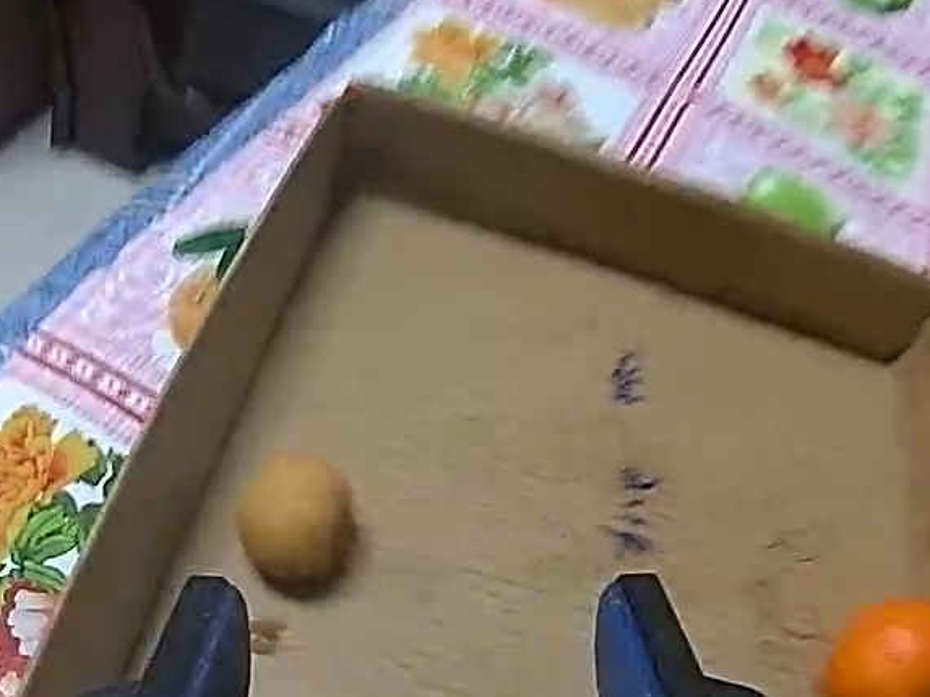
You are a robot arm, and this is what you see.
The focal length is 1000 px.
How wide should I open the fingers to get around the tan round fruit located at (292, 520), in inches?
Approximately 1.0 inches.
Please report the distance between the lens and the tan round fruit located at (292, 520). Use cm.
Roughly 21.4 centimetres from the viewpoint.
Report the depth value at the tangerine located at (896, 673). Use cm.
Approximately 20.8 centimetres.
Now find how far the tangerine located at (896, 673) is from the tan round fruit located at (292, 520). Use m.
Best guess: 0.145 metres.
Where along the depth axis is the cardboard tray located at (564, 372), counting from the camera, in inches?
It's 11.1 inches away.
